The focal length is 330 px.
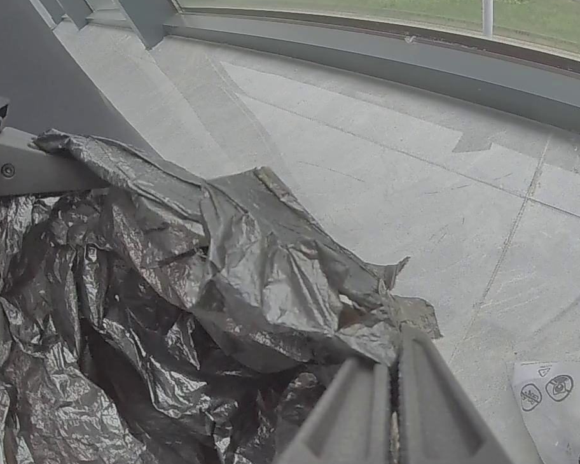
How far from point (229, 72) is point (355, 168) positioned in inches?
17.56

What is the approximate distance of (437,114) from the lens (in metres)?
0.423

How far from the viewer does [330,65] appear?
1.859 feet

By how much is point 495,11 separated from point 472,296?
15.23 inches

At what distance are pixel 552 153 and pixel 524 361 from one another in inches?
10.17

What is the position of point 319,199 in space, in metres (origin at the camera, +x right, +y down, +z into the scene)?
(0.039, -0.043, 0.445)

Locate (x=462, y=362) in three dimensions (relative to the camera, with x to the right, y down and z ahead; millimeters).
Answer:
(157, 134, 289)

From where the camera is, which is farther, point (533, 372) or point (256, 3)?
point (256, 3)

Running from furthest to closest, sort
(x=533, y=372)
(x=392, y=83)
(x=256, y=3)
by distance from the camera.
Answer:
(x=256, y=3), (x=392, y=83), (x=533, y=372)

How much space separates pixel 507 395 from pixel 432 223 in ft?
0.663

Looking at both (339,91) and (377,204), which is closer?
(377,204)

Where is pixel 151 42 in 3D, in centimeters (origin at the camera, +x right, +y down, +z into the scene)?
(-50.2, -59.4, 100.1)

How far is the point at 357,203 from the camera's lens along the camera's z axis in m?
0.418

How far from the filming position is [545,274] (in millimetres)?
278

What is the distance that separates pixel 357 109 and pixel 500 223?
288 millimetres

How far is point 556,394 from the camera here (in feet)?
0.639

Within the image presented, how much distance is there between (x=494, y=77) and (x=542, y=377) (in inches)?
14.63

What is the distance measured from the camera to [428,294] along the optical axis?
1.101ft

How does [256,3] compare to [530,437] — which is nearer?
[530,437]

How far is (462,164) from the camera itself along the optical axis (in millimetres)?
373

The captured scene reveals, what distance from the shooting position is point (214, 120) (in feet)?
2.090

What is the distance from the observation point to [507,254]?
1.004 feet

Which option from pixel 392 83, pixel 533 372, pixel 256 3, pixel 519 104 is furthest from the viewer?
pixel 256 3
